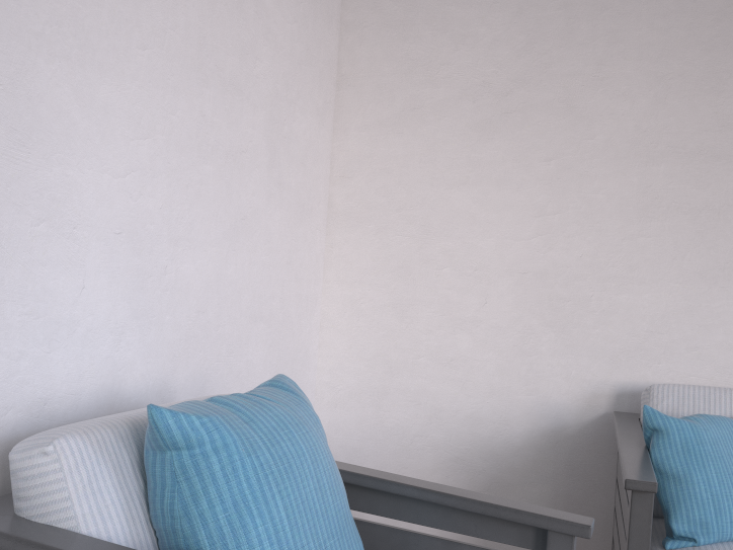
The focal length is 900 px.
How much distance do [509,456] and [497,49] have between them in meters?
1.34

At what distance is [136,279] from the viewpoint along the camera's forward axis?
5.88 feet

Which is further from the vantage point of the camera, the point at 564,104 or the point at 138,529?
the point at 564,104

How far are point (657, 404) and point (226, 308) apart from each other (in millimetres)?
1304

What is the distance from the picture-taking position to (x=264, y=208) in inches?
98.5

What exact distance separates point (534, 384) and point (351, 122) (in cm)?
108

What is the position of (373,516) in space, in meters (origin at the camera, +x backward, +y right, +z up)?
(-3.06, 0.02, -0.83)

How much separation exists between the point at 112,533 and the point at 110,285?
59 centimetres

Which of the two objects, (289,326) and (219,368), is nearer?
(219,368)

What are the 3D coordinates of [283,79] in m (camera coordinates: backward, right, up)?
(-2.59, -0.24, 0.56)

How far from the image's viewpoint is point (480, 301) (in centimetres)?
300

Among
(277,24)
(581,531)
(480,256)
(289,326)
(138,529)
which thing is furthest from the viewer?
(480,256)

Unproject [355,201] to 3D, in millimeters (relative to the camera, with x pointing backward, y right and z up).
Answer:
(-3098, -38, 254)

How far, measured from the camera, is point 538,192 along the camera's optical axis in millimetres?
2962

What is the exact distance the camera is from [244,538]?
1272 mm

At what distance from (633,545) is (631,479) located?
0.16 metres

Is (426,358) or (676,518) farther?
(426,358)

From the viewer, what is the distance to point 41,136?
4.74ft

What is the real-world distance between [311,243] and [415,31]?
80cm

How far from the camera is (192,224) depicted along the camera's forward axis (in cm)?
204

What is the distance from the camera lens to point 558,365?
294 cm

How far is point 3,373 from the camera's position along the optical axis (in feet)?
4.54

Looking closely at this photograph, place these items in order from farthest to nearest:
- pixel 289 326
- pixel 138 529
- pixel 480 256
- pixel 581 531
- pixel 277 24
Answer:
pixel 480 256 → pixel 289 326 → pixel 277 24 → pixel 581 531 → pixel 138 529
